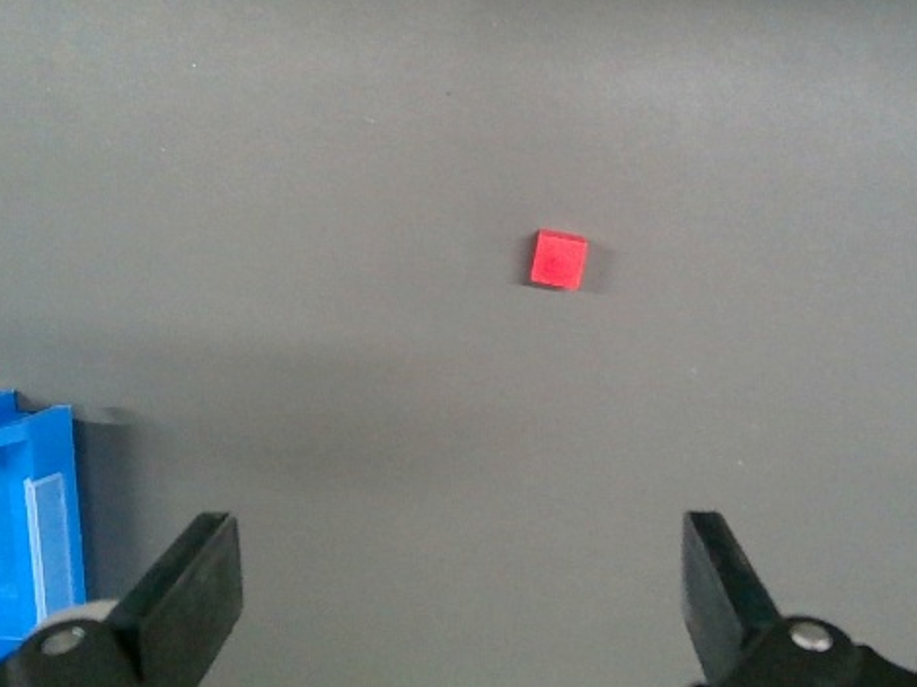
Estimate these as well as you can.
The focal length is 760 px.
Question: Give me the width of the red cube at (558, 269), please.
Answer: approx. 4 centimetres

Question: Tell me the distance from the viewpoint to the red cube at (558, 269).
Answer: approx. 57 centimetres

